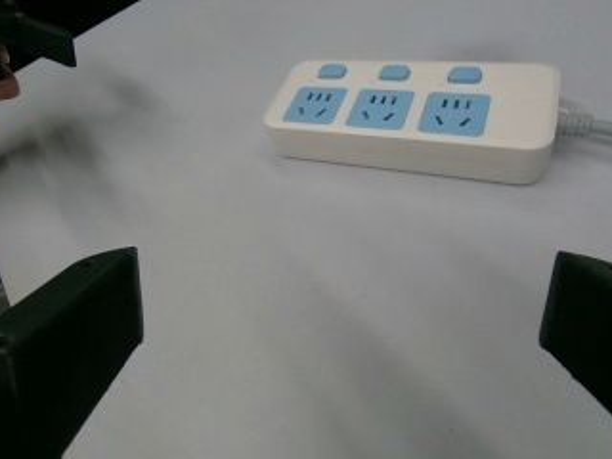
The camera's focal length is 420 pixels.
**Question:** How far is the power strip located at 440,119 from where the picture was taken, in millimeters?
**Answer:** 229 millimeters

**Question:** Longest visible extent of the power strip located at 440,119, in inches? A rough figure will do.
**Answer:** 6 inches

